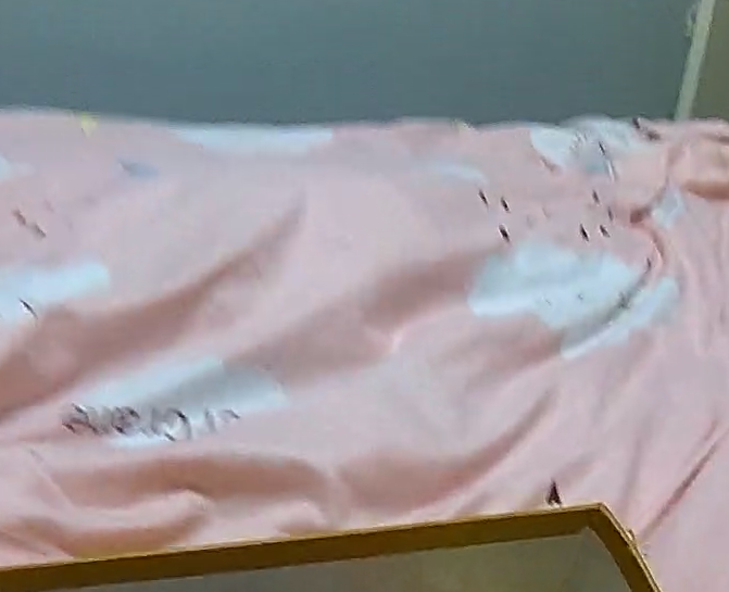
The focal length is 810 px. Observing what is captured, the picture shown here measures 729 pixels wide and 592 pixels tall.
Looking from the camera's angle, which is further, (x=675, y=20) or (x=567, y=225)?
(x=675, y=20)

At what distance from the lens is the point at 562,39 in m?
2.009

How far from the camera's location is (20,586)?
0.271 metres

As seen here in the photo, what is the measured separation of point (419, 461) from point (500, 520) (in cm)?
15.4

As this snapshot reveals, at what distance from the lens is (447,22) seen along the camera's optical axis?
6.366 ft

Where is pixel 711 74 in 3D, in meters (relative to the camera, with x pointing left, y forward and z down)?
(-0.874, 1.912, -0.606)

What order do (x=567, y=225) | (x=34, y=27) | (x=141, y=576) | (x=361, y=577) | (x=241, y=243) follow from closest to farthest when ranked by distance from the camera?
(x=141, y=576) < (x=361, y=577) < (x=241, y=243) < (x=567, y=225) < (x=34, y=27)

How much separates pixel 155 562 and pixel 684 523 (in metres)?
0.292

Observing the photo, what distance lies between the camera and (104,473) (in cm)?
43.6

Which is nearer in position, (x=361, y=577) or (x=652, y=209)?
(x=361, y=577)

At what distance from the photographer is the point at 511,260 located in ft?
2.324

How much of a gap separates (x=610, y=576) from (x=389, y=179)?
17.90 inches

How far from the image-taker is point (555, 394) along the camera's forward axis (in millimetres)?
572

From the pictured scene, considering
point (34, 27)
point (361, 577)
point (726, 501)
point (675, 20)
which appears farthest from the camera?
point (675, 20)

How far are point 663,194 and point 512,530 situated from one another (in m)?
0.784

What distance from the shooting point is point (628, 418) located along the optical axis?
0.558 meters

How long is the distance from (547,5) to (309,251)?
1609mm

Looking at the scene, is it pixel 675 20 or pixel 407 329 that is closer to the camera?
pixel 407 329

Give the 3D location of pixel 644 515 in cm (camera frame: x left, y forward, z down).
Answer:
(-17.4, 46.6, 13.0)

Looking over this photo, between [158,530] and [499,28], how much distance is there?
181.1 centimetres

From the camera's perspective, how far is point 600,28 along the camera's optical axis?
2008mm

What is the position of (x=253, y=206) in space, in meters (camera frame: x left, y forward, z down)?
(0.087, 0.644, -0.073)

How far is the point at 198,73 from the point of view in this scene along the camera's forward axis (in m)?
1.851
